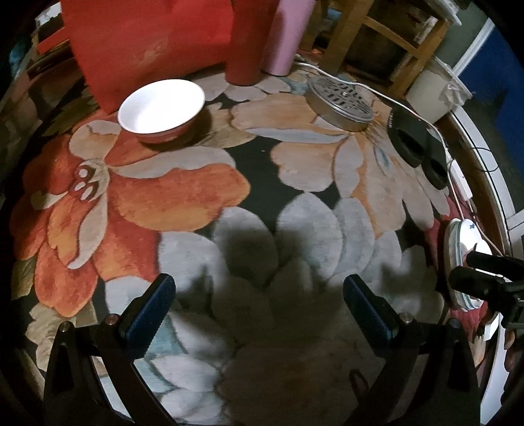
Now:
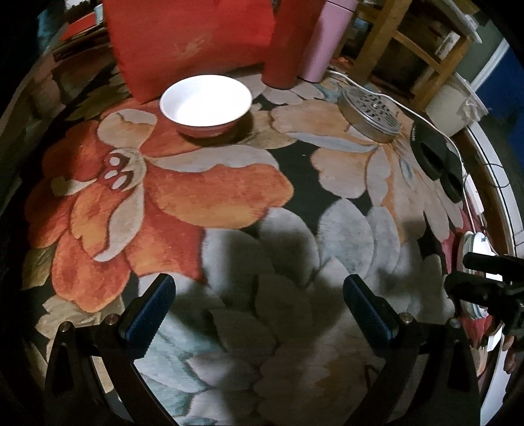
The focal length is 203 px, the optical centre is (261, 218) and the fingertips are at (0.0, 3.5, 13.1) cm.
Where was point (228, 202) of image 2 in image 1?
[183, 204]
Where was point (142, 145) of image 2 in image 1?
[107, 155]
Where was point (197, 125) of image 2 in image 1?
[148, 132]
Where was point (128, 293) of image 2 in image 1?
[97, 297]
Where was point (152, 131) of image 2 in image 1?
[116, 140]
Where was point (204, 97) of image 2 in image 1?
[160, 102]
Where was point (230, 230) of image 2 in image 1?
[184, 233]
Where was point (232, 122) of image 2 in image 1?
[184, 124]
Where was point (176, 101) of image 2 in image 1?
[133, 109]
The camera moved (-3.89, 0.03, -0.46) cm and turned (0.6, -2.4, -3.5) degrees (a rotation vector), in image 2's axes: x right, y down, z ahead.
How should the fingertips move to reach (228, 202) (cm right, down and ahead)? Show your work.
In image 1: (183, 204)
Lens distortion: too large to triangulate
Depth ≈ 21.4 cm
Right of the camera = (x − centre x) × depth ÷ focal length = (228 − 261) × 21.4 ÷ 203 = -3.5 cm
Down from the camera = (y − centre y) × depth ÷ focal length = (202 − 218) × 21.4 ÷ 203 = -1.7 cm
From the fingertips = (right, down, depth) − fingertips = (-3.5, -1.7, 21.4) − (0.0, 3.5, 13.1) = (-3.5, -5.2, 8.3) cm
Between the fingers? no
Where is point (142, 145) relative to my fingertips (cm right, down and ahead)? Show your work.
In image 1: (107, 155)
Lens distortion: too large to triangulate
Depth ≈ 21.8 cm
Right of the camera ≈ -15.5 cm
Down from the camera ≈ -9.6 cm
From the fingertips = (right, down, depth) − fingertips = (-15.5, -9.6, 21.8) − (0.0, 3.5, 13.1) = (-15.5, -13.1, 8.7) cm
Between the fingers? no
